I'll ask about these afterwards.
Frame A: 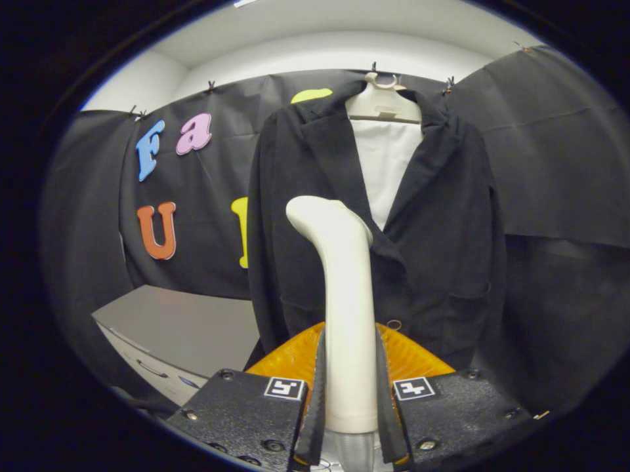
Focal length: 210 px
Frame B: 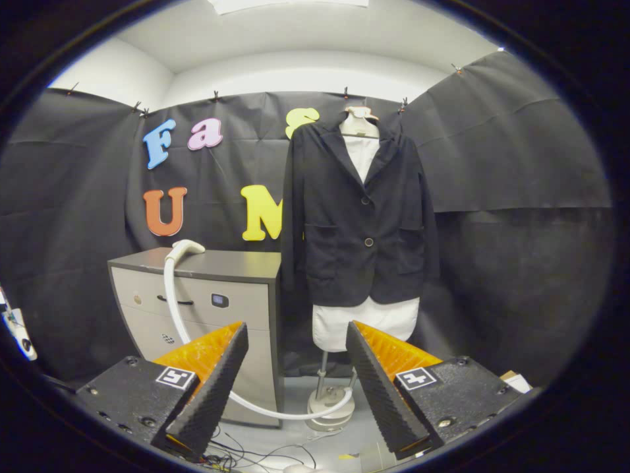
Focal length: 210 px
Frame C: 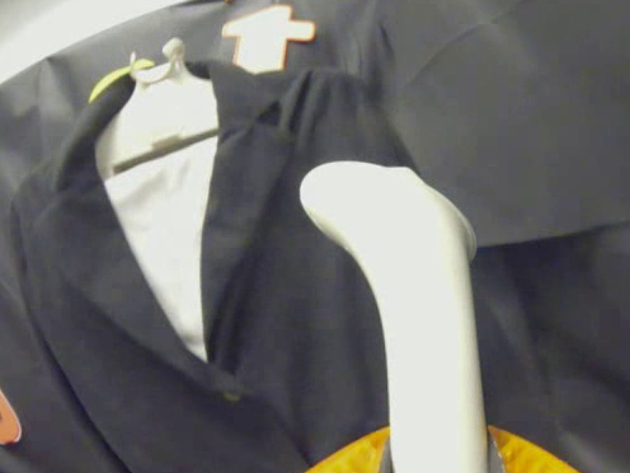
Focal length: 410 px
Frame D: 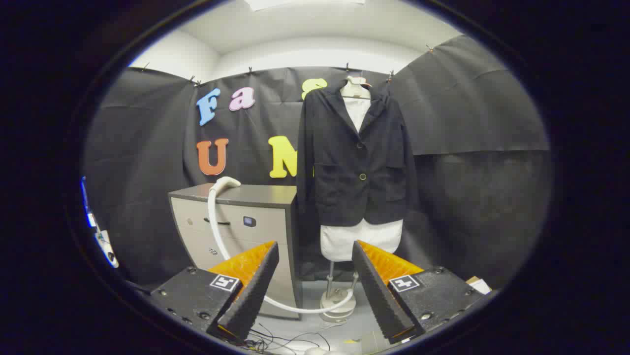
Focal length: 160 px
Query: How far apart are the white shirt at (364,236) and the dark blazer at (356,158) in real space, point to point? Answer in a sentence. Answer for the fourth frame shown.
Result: The 3D distance between the white shirt at (364,236) and the dark blazer at (356,158) comes to 32.6cm.
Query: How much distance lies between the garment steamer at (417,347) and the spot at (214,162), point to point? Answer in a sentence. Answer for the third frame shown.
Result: The direct distance between the garment steamer at (417,347) and the spot at (214,162) works out to 27.6cm.
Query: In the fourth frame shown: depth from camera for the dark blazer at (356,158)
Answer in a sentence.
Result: The dark blazer at (356,158) has a depth from the camera of 53.4cm.
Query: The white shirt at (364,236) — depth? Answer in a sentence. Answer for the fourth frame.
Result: The white shirt at (364,236) lies at roughly 53.7cm from the camera.
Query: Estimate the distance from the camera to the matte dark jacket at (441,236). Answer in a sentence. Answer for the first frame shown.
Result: Relative to the camera, the matte dark jacket at (441,236) sits at a depth of 26.5cm.
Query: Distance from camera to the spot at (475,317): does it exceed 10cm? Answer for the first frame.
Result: yes
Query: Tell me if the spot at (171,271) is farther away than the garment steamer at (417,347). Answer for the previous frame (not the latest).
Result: yes
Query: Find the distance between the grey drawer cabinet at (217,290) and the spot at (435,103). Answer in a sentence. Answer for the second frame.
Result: The distance separating the grey drawer cabinet at (217,290) and the spot at (435,103) is roughly 125.1cm.
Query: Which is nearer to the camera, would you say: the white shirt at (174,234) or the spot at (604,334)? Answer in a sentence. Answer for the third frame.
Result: Out of the white shirt at (174,234) and the spot at (604,334), closest to the camera is the white shirt at (174,234).
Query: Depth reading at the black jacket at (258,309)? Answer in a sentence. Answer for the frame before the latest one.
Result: As far as I can tell, the black jacket at (258,309) is 33.3cm from the camera.
